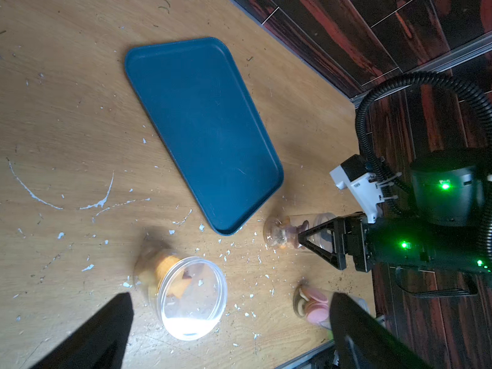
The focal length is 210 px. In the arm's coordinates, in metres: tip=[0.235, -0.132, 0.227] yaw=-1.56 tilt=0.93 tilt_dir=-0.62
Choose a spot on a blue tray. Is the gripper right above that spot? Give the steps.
Blue tray: at (186, 80)
Going straight down, the gripper lands at: (121, 263)
Offset right in the image ≈ 0.071 m
Offset up in the image ≈ 0.281 m
Image right, in the arm's axes = (cos(yaw), sin(yaw)) = (cos(-1.56), sin(-1.56)) = (0.011, -1.000)
Image up, in the arm's axes = (-sin(yaw), cos(yaw)) = (1.000, 0.011)
Move = offset right × image right + offset up × image up = 0.071 × (0.011, -1.000) + 0.281 × (1.000, 0.011) = (0.282, -0.068) m
Goal = tip + move = (0.235, -0.132) + (0.282, -0.068) = (0.517, -0.200) m
Length of the move = √(0.282² + (-0.068)²) = 0.290 m
Lined up (within 0.02 m)? 0.290 ≥ 0.02, so no
